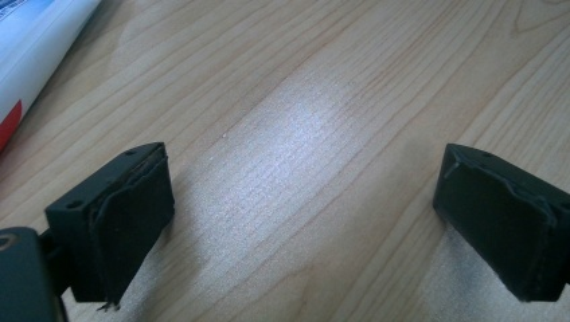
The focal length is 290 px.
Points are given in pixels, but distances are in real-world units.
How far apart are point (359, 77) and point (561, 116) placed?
8.1 cm

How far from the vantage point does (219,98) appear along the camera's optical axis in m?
0.115

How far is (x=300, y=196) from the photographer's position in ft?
0.328

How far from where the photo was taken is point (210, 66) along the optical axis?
0.400ft

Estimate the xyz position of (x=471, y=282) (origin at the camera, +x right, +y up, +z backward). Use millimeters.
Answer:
(58, -38, -90)

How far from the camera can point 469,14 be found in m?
0.137

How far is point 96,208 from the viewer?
0.058 metres

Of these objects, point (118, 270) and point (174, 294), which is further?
point (174, 294)

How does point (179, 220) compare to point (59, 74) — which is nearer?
point (179, 220)

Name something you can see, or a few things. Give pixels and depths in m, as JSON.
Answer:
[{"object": "toothpaste tube", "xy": [31, 46], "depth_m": 0.105}]

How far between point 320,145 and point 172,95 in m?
0.062

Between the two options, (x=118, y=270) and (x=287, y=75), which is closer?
(x=118, y=270)

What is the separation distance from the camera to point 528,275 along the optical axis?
6.1 centimetres

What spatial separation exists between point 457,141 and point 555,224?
0.193 ft

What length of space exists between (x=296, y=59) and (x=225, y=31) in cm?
3.5

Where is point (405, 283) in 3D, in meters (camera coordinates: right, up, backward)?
(0.037, -0.038, -0.090)

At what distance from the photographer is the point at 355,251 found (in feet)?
0.305

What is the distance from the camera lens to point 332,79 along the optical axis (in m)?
0.120
